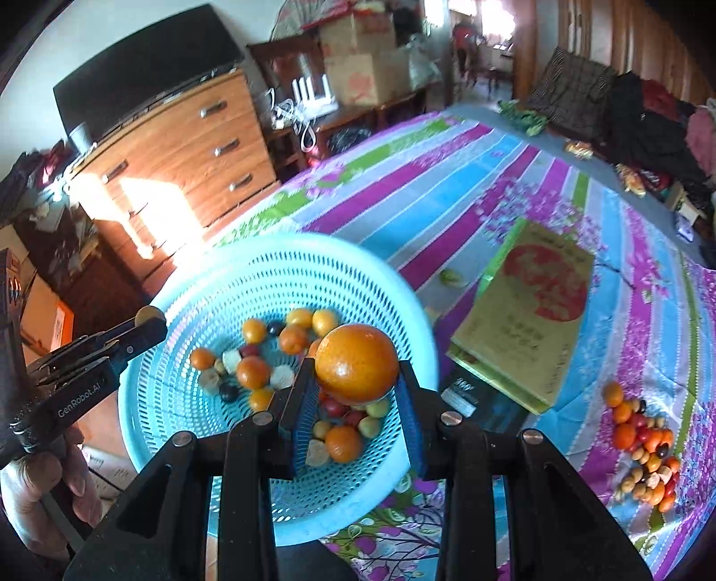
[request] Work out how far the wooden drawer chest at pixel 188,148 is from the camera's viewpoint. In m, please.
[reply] 0.768 meters
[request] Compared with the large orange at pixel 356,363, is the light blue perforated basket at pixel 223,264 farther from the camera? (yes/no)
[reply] yes
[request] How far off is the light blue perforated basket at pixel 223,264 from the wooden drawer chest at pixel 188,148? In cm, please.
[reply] 81.3 centimeters
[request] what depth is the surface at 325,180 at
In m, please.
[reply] 0.592 meters
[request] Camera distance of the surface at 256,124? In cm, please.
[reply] 91.6 centimeters
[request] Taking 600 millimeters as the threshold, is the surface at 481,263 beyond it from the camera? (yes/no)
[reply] no
